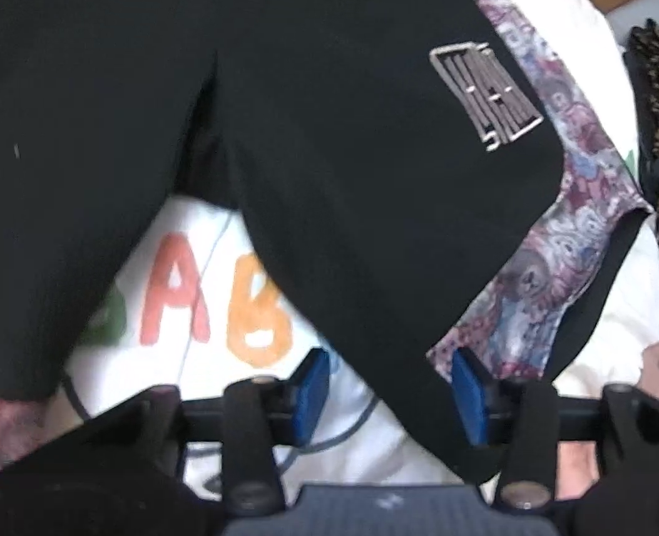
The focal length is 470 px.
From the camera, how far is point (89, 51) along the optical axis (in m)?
0.162

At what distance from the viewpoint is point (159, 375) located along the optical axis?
16.5 centimetres

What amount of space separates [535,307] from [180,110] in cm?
21.4

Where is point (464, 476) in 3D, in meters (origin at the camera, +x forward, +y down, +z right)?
(0.209, 0.105, 0.064)

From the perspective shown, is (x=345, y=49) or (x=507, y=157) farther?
(x=507, y=157)

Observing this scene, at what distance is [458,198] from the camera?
0.250m

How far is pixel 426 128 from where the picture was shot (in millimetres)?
252

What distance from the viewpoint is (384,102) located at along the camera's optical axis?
24.0 centimetres

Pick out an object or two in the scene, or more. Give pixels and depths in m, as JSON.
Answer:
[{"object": "purple patterned garment", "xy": [556, 215], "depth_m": 0.310}, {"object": "black shorts", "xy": [268, 89], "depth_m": 0.201}]

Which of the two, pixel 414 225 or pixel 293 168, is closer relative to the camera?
pixel 293 168

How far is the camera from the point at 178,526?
55mm

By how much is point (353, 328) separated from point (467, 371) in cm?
8.3

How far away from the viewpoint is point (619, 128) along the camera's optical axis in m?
0.396

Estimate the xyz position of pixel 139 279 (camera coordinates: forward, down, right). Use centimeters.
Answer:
(17.0, 0.5, -7.4)

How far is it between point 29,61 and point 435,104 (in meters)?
0.220

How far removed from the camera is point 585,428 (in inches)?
3.34

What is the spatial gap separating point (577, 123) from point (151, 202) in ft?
1.169
